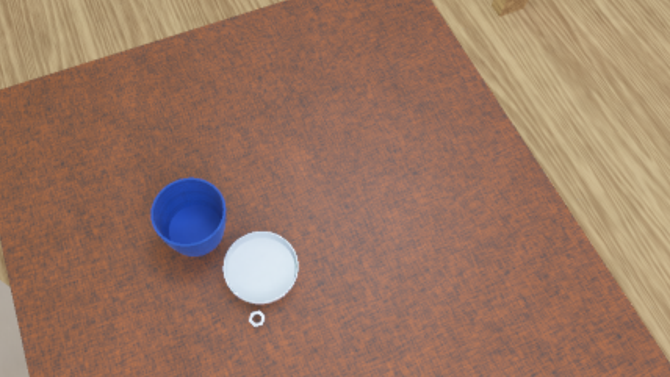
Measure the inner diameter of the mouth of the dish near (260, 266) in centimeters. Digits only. 10.0
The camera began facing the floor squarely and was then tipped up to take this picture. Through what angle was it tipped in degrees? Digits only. 26
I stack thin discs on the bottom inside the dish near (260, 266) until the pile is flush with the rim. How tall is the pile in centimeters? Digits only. 1.4
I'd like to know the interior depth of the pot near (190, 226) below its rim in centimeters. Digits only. 6.3
